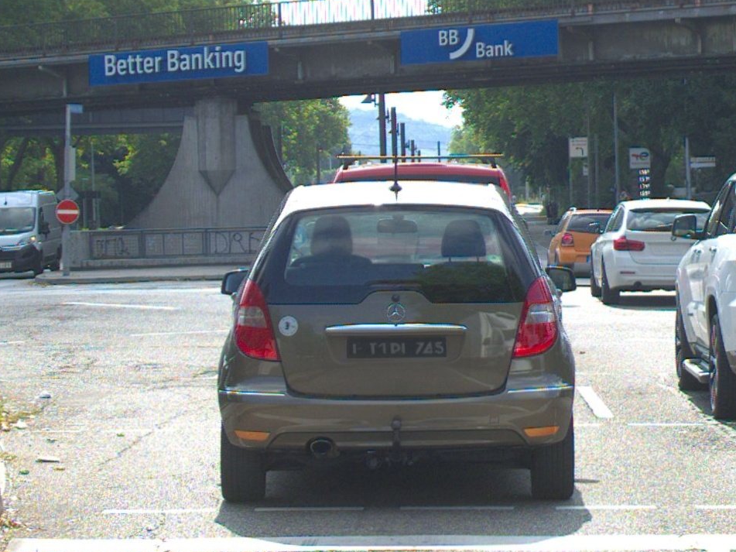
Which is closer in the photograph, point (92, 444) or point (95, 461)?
point (95, 461)

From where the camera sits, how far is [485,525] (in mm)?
11624

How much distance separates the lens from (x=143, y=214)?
3030 inches

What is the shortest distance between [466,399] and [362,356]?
557mm

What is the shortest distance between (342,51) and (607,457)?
6065 centimetres

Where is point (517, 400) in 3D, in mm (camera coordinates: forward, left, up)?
(12983, -732, -605)

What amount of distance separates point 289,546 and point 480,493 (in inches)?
78.0

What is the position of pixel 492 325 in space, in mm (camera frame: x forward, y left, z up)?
(13094, -615, -245)

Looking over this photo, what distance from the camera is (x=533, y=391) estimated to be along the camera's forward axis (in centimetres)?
1302

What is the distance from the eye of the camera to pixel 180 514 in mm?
12177

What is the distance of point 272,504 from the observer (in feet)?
40.8

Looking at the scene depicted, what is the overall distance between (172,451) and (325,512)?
125 inches

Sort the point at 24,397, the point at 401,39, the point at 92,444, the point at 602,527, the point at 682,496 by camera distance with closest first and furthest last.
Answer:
the point at 602,527 → the point at 682,496 → the point at 92,444 → the point at 24,397 → the point at 401,39

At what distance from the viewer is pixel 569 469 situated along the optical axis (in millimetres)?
13178

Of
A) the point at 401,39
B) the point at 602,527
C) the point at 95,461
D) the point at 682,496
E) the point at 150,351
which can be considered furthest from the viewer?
the point at 401,39

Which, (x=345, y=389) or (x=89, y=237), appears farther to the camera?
(x=89, y=237)

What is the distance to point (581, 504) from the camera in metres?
12.5

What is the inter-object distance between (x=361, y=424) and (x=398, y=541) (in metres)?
1.85

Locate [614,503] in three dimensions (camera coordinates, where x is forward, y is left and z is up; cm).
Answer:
(1237, -115, -105)

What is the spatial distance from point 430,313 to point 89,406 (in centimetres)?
617

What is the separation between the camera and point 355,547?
1089cm

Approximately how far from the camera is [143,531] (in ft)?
38.4
